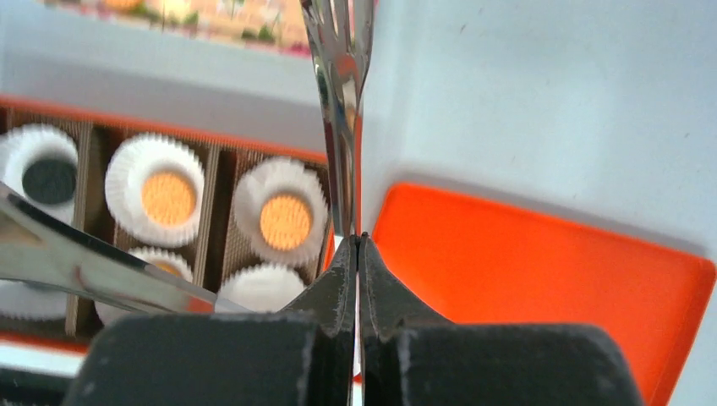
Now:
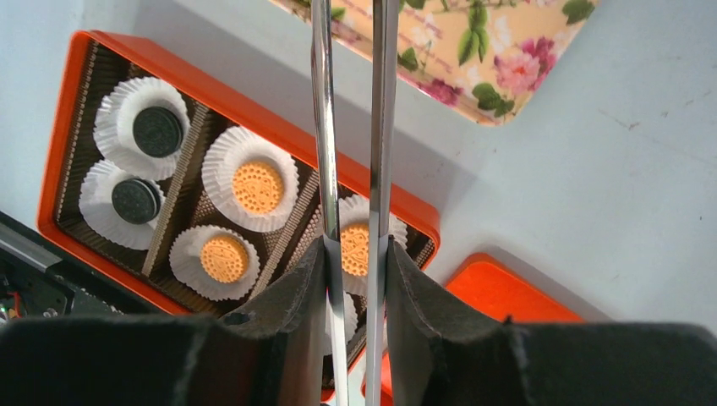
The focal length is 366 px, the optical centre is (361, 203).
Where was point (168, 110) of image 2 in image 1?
[55, 159]
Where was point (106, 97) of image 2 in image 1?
out of view
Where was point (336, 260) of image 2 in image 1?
on the gripper
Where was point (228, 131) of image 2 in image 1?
[121, 153]
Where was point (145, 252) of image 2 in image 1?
[63, 318]
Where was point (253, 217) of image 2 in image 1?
[174, 232]
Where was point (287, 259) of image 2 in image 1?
[220, 259]
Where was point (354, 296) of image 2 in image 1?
[297, 270]
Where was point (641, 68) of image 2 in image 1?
out of view
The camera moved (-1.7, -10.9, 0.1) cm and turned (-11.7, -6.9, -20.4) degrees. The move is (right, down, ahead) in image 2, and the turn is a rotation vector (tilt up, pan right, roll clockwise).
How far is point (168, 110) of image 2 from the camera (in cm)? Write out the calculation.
Same point in image 1: (55, 159)
Lens distortion: small
Corrected for the turn = (55, 159) rotated by (11.7, 6.9, 20.4) degrees = (150, -9)
Disparity in y = -9 - 110 = -119 px
Pixels from centre = -9 - 203 = -212 px
Depth = (focal length × move down - pixels from centre × move ahead) / disparity = (366 × (-10.9) - (-212) × 0.1) / (-119) = (-3989.4 - (-21.2)) / (-119) = -3968.2 / (-119) = 33.3 cm
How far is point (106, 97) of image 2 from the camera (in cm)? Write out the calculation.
Same point in image 1: out of view, so can't triangulate
Depth by eye ≈ 31.8 cm
